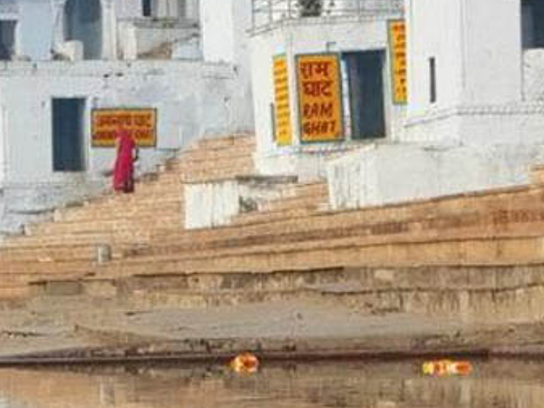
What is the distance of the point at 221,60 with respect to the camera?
184ft

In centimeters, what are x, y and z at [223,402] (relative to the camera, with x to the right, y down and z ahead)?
(-28, 117, 2088)

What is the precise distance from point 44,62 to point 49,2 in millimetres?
6642

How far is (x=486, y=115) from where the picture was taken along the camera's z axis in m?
39.8

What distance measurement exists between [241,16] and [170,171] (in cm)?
279

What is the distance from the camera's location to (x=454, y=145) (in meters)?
39.9

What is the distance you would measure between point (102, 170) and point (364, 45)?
9879 mm

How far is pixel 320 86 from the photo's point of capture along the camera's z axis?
46972 mm

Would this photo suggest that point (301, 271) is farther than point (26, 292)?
No

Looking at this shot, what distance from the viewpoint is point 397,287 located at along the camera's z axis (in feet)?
99.3

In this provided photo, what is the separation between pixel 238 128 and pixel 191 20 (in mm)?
5952

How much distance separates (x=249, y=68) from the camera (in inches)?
2212

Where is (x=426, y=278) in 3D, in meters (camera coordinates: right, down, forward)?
(1.29, 0.62, 29.68)

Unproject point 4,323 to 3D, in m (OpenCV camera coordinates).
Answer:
(-2.84, 1.27, 37.57)

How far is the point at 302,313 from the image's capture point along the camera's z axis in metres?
30.9

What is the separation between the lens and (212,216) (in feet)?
151

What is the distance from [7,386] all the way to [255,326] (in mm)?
5272

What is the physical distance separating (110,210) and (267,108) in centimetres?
504

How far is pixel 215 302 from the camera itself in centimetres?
3561
